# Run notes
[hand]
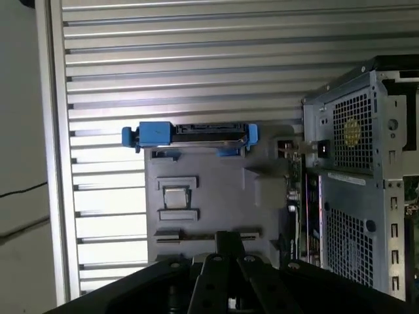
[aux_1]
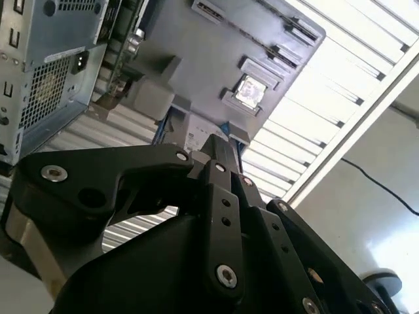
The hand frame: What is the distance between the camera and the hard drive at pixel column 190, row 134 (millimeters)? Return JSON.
{"value_mm": 223}
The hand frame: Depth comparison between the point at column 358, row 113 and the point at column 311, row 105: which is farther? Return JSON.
{"value": "point at column 311, row 105"}
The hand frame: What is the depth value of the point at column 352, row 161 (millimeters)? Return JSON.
{"value_mm": 275}
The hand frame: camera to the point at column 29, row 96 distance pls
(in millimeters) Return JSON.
{"value_mm": 1097}
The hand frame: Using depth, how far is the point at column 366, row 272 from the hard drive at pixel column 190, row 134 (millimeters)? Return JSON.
{"value_mm": 206}
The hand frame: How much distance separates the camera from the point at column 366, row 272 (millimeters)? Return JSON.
{"value_mm": 238}
